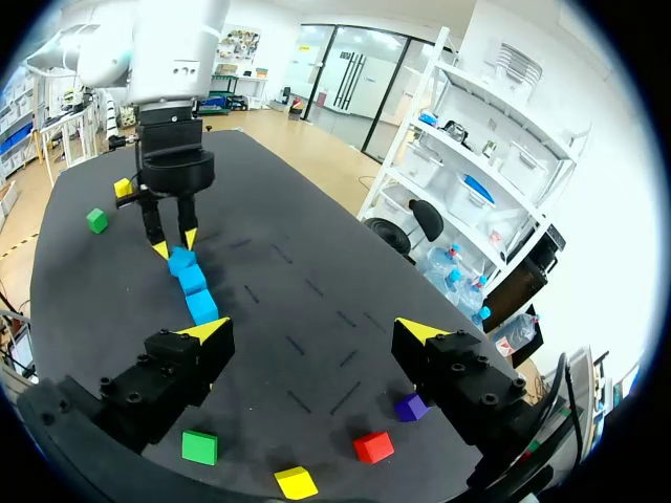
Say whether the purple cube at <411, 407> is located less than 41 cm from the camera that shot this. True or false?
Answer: True
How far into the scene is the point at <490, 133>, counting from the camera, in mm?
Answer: 1177 mm
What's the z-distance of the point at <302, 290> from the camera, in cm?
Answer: 31.2 cm
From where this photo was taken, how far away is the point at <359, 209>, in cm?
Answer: 201.0 cm
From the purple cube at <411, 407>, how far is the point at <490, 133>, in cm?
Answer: 187.1 cm
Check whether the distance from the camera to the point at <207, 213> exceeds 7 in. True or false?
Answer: True
